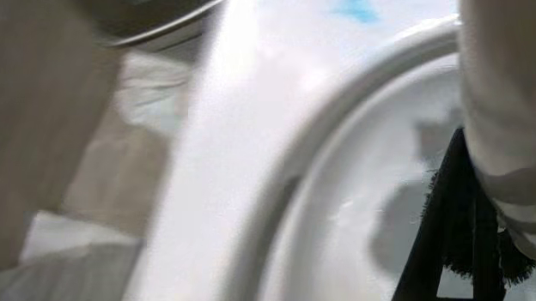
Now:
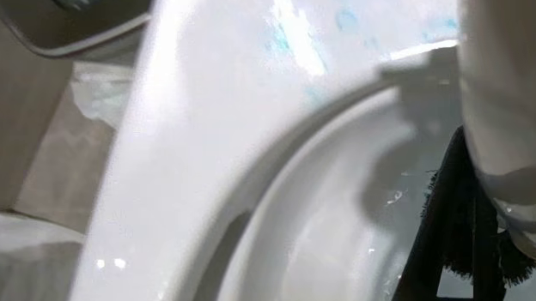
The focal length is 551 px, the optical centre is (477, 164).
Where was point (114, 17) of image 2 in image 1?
[174, 12]
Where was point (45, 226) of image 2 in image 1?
[90, 227]
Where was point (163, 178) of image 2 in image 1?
[235, 132]
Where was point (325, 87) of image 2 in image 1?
[380, 48]
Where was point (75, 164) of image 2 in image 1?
[118, 166]
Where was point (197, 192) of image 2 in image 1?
[264, 144]
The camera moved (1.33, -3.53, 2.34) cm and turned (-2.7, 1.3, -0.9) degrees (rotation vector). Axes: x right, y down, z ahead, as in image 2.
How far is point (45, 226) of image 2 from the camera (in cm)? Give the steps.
In image 1: (90, 227)
Lens distortion: too large to triangulate
Depth ~ 63.2 cm
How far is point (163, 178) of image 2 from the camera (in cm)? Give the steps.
In image 1: (235, 132)
Lens distortion: small
Corrected for the turn = (235, 132) rotated by (2.7, -1.3, 0.9) degrees = (220, 101)
Parallax in y = 101 - 178 = -77 px
Pixels from centre = 101 - 164 = -63 px
Depth = (focal length * move down - pixels from centre * move ahead) / parallax = (551 * (-3.53) - (-63) * 2.34) / (-77) = (-1945.03 - (-147.42)) / (-77) = -1797.61 / (-77) = 23.3 cm
